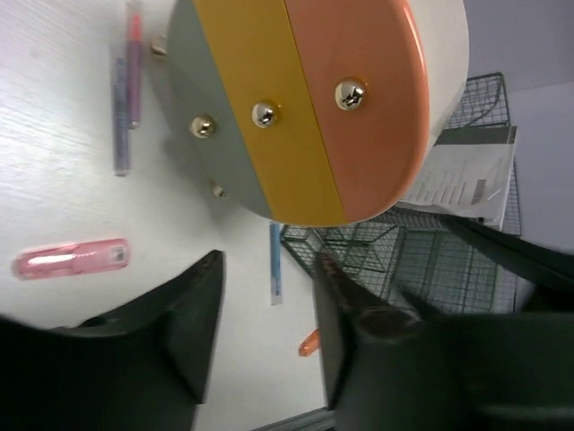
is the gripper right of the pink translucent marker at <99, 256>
Yes.
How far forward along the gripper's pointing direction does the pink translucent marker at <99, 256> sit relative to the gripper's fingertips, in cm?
8.4 centimetres.
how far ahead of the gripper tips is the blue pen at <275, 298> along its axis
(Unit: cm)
14.7 centimetres.
